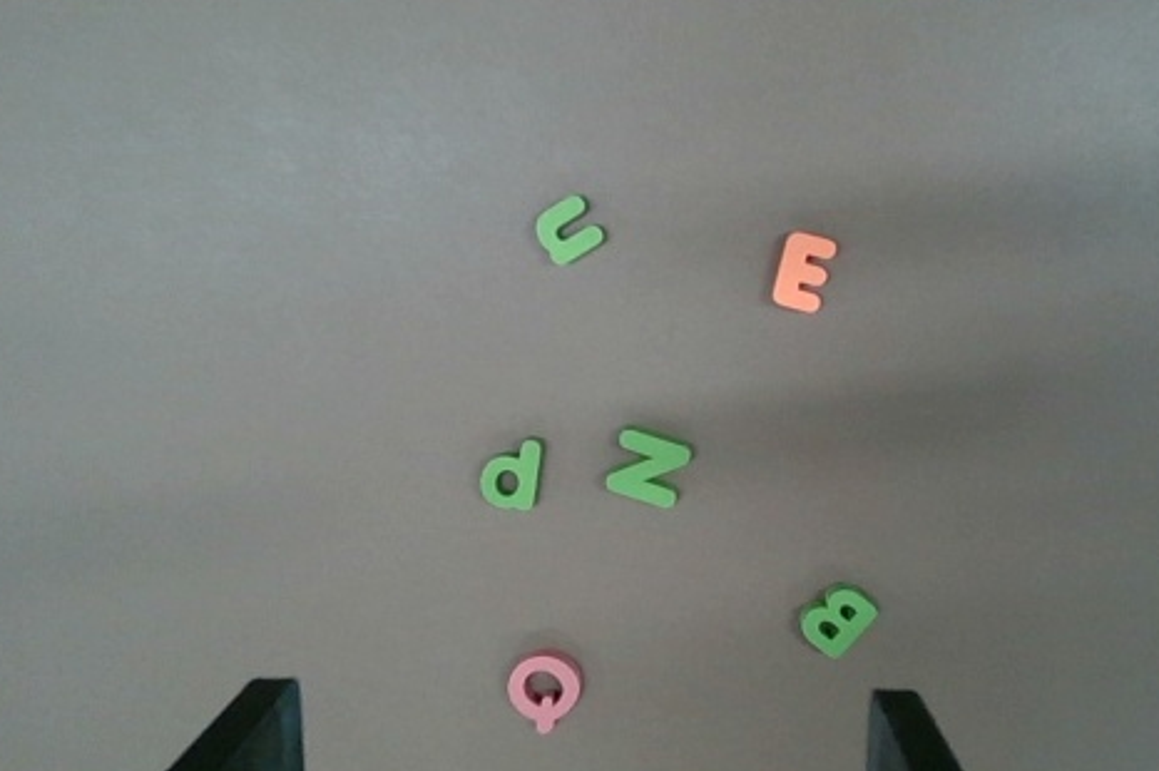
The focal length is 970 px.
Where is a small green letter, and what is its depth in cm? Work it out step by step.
Position in the image: (841, 615)
Endpoints: (811, 644), (864, 592)
Apparent span = sqrt((864 - 811)**2 + (644 - 592)**2) = 74 px
True span ~ 3.4 cm
Distance = focal length * true span / apparent span = 970 * 3.4 / 74 = 44.6 cm
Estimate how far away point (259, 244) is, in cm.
41.3
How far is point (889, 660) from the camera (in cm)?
44.6
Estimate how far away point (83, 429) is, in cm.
42.8
